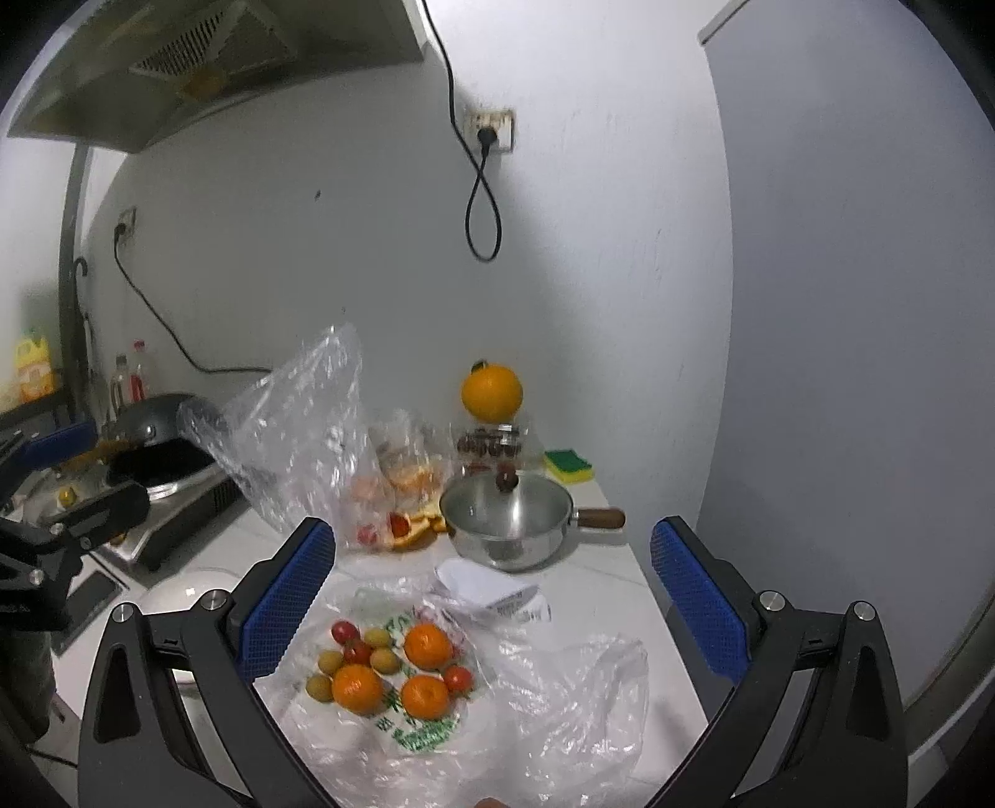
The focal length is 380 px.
- I'd like to know which is nearer the camera: the empty white plate or the large orange.
= empty white plate
- The large orange — how wide is it in reality in centimeters? A rough figure will do. Leave out the unit.
= 10
- When you look at this picture and think about how far things are from the camera, which would you say is nearer, the steel saucepan or the sponge?
= steel saucepan
